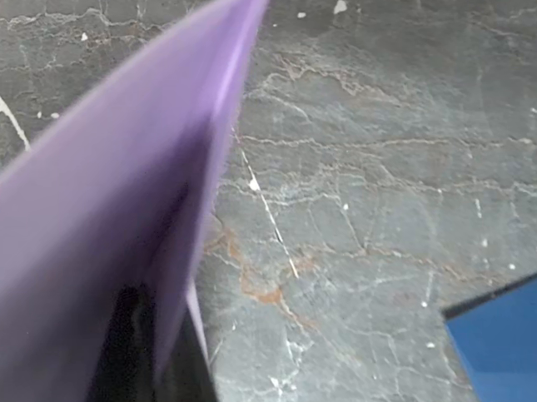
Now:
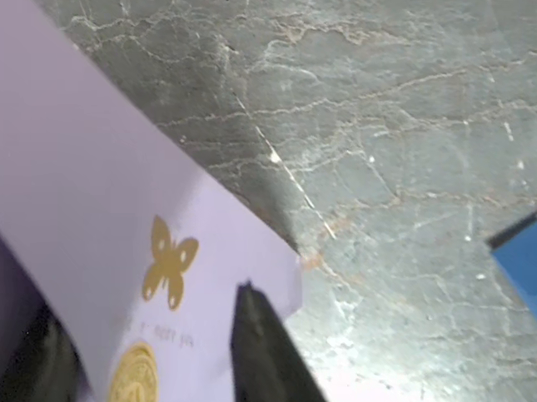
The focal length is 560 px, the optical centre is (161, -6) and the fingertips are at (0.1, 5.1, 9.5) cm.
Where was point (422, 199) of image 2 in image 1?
[387, 256]
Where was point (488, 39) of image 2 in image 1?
[472, 117]
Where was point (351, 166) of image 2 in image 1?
[325, 209]
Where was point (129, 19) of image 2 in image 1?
[142, 22]
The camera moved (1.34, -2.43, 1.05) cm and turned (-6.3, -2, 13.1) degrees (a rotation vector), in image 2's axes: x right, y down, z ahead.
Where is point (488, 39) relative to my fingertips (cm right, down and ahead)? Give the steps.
In image 1: (472, 117)
Lens distortion: small, but non-square pixels can throw off triangulation
Depth by eye ≈ 20.8 cm
Right of the camera = (x - centre x) × depth / focal length = (488 - 161) × 20.8 / 560 = 12.1 cm
Down from the camera = (y - centre y) × depth / focal length = (39 - (-6)) × 20.8 / 560 = 1.7 cm
Offset = (right, down, depth) - fingertips = (12.1, 1.7, 20.8) - (0.1, 5.1, 9.5) = (12.0, -3.4, 11.3) cm
If I closed now, would that point be between the fingertips? no
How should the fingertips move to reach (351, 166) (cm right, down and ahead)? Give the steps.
In image 1: (325, 209)
Lens distortion: small
Without the rotation = (325, 209) rotated by (6.3, 2, -13.1) degrees = (378, 100)
Shift in y = 100 - 166 = -66 px
Pixels from centre = 100 - (-6) = 106 px
Depth = (focal length × move down - pixels from centre × move ahead) / shift = (560 × (-2.43) - 106 × 1.05) / (-66) = (-1360.8 - 111.3) / (-66) = -1472.1 / (-66) = 22.3 cm
Right of the camera ≈ 7.6 cm
Down from the camera ≈ 6.4 cm
Offset = (right, down, depth) - fingertips = (7.6, 6.4, 22.3) - (0.1, 5.1, 9.5) = (7.5, 1.3, 12.8) cm
If I closed now, would that point be between the fingertips? no
